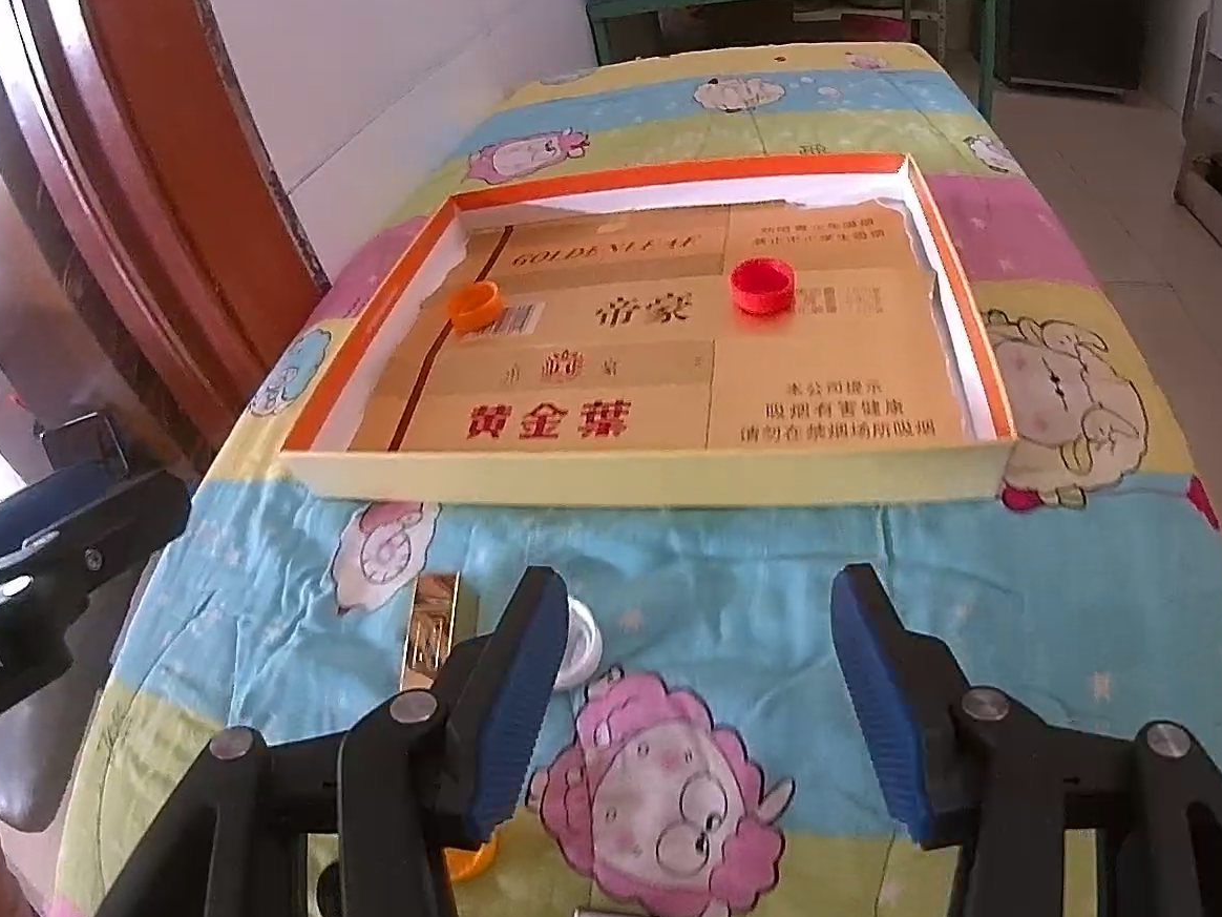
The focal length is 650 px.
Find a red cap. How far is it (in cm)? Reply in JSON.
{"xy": [760, 284], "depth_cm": 31.4}
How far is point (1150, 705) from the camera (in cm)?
15.7
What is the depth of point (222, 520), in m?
0.262
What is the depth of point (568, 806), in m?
0.167
